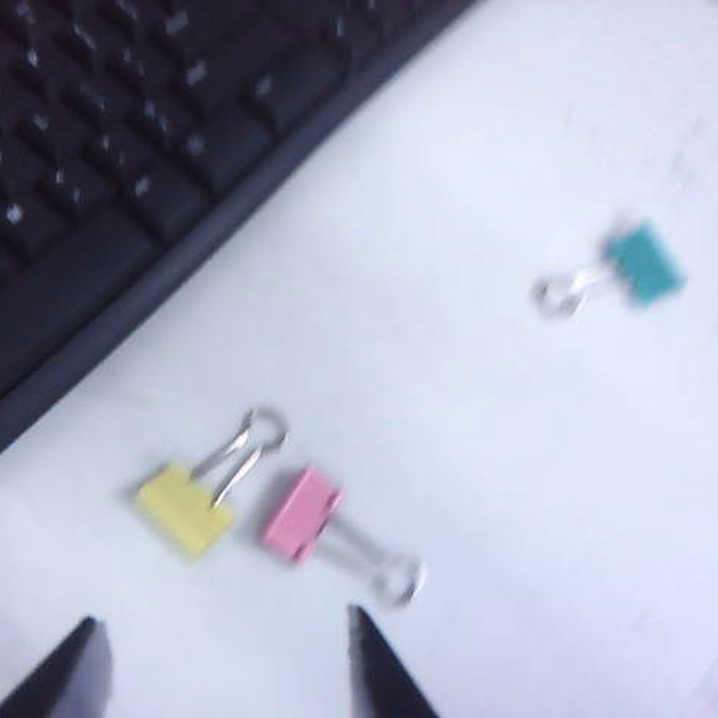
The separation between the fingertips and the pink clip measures 10 centimetres.
